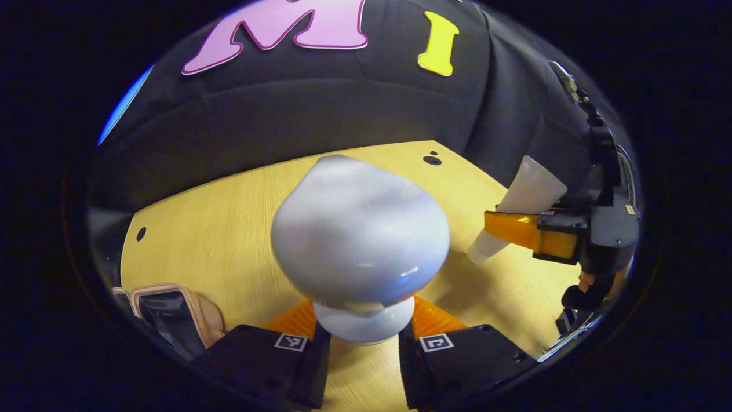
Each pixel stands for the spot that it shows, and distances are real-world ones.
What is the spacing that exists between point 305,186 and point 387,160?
411 millimetres

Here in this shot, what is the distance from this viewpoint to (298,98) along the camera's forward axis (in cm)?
29.7

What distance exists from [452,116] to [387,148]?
11.05 inches

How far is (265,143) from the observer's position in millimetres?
356

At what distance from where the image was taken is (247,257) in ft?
0.772

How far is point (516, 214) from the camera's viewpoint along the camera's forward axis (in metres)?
0.153

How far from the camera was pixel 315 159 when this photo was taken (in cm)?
44.4

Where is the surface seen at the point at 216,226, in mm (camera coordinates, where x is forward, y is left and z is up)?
(269, 283, -43)

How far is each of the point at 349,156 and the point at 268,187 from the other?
21.9 centimetres

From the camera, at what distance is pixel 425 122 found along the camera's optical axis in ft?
1.645

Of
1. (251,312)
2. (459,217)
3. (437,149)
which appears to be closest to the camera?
(251,312)

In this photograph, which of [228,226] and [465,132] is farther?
[465,132]

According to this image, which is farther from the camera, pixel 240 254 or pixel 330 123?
pixel 330 123

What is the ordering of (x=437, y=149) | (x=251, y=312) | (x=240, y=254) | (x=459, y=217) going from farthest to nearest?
(x=437, y=149), (x=459, y=217), (x=240, y=254), (x=251, y=312)

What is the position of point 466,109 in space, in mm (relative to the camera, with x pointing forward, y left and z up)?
(512, -354, 395)

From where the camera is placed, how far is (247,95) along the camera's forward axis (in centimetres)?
23.5

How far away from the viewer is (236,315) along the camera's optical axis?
0.528 feet

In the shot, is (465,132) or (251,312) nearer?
(251,312)

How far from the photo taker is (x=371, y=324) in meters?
0.085

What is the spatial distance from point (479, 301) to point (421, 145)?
1.709 ft

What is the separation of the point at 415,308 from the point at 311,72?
0.421 meters

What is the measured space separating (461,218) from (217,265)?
1.461 feet

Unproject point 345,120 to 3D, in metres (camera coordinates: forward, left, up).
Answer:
(0.397, 0.050, 0.226)
